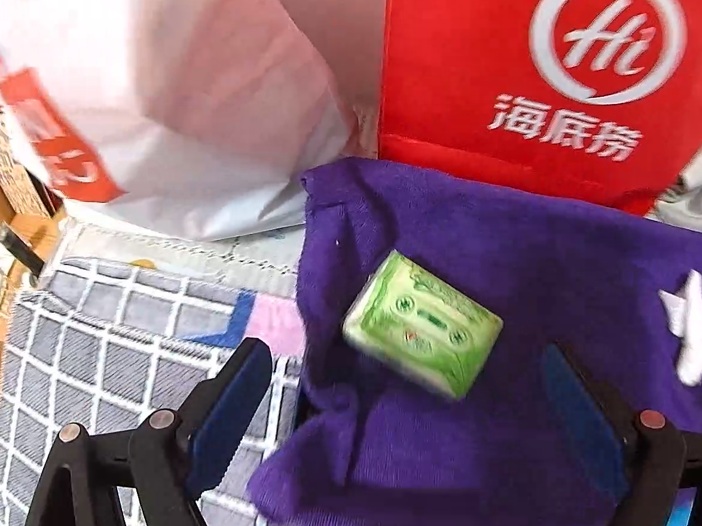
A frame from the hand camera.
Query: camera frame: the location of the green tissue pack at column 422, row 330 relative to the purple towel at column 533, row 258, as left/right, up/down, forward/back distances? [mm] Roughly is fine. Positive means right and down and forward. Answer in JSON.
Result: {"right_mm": -81, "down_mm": 33, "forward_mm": -64}
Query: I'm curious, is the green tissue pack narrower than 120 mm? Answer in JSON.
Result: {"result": true}
